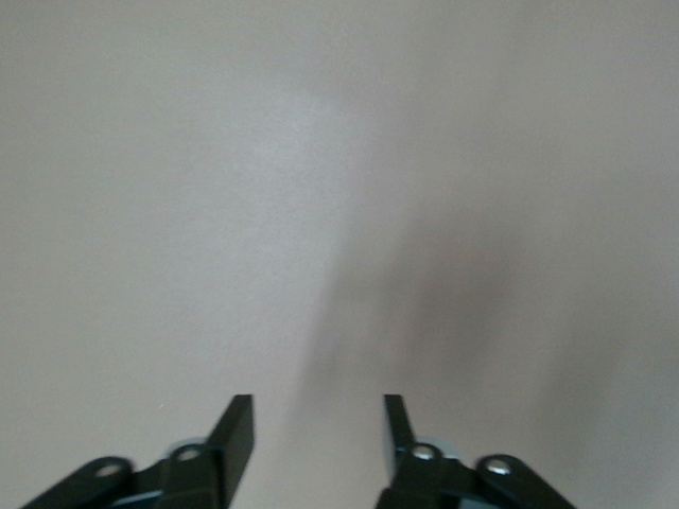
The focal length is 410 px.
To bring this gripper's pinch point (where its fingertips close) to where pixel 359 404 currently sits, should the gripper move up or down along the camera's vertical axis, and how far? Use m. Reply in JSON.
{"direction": "down", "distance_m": 0.050}

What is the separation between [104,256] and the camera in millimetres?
306

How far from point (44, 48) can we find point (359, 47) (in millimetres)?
228

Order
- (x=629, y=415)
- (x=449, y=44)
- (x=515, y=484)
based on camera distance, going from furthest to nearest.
(x=629, y=415) → (x=449, y=44) → (x=515, y=484)

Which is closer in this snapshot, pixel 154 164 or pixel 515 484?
pixel 515 484

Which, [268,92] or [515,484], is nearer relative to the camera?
[515,484]

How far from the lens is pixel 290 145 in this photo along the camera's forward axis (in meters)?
0.30

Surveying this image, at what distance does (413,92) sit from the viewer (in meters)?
0.30

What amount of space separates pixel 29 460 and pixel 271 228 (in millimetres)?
260

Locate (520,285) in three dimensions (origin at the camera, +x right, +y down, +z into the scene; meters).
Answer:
(0.135, 0.020, 0.312)

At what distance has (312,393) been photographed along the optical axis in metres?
0.32

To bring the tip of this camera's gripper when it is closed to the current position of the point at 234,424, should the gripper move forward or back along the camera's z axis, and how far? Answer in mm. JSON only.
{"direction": "back", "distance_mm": 29}

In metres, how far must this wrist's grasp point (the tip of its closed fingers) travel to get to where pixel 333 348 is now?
0.15

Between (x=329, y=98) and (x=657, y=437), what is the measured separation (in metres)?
0.36

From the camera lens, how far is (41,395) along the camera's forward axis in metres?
0.31

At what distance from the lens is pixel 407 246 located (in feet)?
1.01

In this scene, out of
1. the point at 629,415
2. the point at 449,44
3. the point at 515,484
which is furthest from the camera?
the point at 629,415

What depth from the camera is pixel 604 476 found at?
12.70 inches

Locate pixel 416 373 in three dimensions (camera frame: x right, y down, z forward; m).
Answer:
(0.057, 0.088, 0.315)

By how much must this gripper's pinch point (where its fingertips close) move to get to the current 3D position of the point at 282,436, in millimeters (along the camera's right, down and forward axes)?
(-36, 75, 153)

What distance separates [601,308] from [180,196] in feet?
1.08

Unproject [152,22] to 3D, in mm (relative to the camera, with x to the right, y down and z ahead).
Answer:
(-138, -172, 295)

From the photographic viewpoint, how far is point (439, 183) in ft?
1.00

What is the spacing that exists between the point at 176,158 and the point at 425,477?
0.911ft

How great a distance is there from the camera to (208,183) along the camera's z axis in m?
0.30

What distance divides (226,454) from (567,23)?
0.35 m
